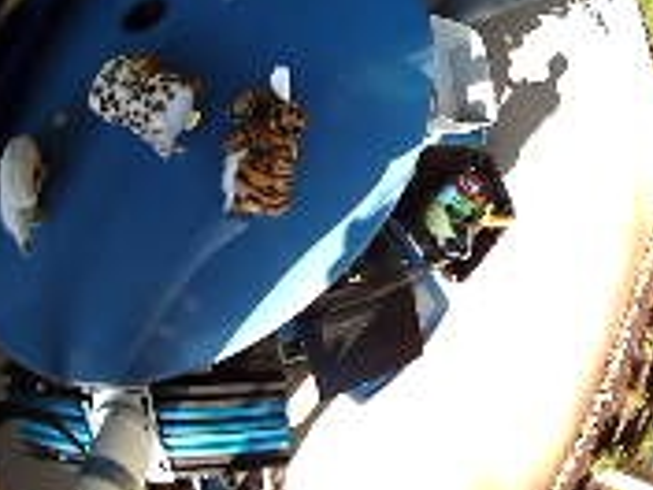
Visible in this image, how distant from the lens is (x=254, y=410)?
0.448 meters

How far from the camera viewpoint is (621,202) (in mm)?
2268

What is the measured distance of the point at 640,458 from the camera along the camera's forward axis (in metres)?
1.860

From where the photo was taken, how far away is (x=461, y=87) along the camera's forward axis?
32.11 inches

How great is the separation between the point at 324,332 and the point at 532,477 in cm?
356.4

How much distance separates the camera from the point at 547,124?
5.724 feet

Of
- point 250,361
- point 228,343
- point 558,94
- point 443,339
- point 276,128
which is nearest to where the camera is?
point 276,128

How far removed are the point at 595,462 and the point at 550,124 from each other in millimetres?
5435

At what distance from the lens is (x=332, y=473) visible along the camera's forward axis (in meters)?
1.304

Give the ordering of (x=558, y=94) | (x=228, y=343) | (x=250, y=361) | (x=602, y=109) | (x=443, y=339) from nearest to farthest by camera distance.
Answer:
(x=228, y=343)
(x=250, y=361)
(x=443, y=339)
(x=558, y=94)
(x=602, y=109)

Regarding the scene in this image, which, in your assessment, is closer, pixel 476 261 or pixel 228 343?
pixel 228 343

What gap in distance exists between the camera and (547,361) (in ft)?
6.251

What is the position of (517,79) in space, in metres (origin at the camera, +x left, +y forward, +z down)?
(-1.296, 1.594, -1.307)

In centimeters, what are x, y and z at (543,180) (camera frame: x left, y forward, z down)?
(-167.9, 176.7, -58.9)

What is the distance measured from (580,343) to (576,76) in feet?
9.956

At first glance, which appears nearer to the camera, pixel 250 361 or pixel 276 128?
pixel 276 128

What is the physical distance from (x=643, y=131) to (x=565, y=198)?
10.825 feet

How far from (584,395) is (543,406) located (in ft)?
3.977

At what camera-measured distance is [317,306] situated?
0.730 m

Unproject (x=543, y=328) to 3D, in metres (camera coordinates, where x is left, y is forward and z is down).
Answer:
(-1.852, 1.855, 0.715)

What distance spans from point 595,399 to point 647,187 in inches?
147.16

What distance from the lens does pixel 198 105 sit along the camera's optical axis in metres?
0.382

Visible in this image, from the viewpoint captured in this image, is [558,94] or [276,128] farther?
[558,94]
